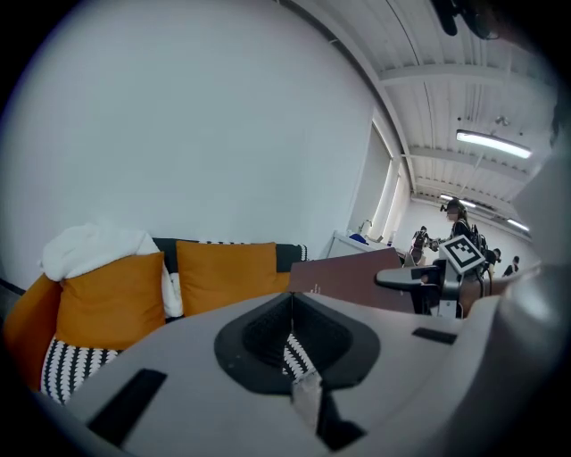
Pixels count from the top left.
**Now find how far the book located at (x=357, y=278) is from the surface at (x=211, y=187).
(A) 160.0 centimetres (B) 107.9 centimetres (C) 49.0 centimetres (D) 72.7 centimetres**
D

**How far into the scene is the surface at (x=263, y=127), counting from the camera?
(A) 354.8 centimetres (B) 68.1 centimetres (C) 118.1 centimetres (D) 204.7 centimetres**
B

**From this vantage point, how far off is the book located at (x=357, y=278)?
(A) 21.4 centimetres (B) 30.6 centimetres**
A

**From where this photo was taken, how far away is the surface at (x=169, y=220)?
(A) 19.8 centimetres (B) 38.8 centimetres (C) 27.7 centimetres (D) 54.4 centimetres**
D

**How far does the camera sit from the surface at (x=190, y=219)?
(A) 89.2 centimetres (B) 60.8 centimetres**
B

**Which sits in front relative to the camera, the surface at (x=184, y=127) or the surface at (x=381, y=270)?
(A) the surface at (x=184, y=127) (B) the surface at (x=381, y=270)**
B

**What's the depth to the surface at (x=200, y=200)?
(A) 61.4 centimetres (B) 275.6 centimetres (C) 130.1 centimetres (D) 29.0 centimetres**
A

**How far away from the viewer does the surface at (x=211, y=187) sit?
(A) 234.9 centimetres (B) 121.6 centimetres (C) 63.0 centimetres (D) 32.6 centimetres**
C

